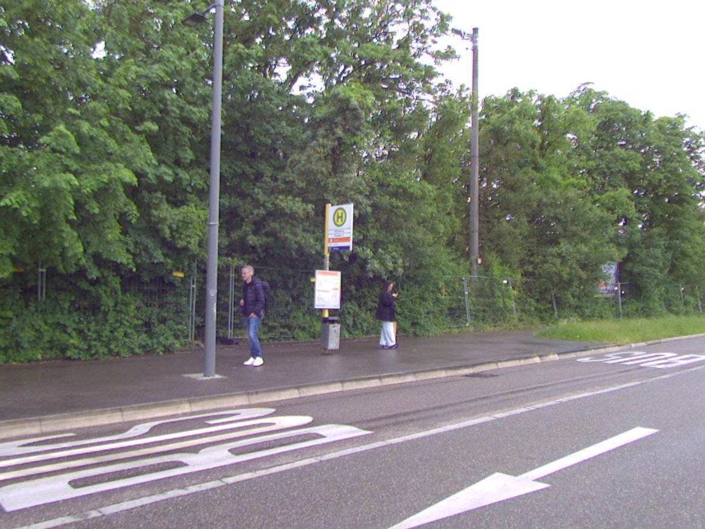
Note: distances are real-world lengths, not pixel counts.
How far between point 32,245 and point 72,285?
213 cm

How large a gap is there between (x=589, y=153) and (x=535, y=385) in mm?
26760

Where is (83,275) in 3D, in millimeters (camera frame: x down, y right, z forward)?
(232, -5981, 12740)

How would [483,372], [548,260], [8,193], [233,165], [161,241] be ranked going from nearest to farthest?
[8,193]
[483,372]
[161,241]
[233,165]
[548,260]

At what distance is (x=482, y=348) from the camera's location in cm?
1530

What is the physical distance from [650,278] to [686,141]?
946 centimetres

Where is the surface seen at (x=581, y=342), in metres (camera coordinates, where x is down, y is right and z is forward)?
(2.20, 6.56, 17.79)

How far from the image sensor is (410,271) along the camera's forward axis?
1947cm

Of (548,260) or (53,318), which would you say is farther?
(548,260)

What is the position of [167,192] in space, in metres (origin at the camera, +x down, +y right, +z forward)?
(-1.75, -4.71, 14.80)

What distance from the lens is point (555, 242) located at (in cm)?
2826

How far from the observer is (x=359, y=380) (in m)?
10.4

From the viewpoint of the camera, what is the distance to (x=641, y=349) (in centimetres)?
1827

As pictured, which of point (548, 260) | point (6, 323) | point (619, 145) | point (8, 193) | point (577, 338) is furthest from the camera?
point (619, 145)

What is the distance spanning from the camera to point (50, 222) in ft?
31.6

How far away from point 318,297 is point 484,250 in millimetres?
14262

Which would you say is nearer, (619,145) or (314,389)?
(314,389)

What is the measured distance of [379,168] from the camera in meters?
18.7

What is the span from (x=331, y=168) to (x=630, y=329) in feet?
37.7

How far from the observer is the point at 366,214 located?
17600mm

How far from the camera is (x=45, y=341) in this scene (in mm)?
11209

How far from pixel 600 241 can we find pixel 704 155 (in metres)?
14.8

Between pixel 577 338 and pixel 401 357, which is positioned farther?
pixel 577 338
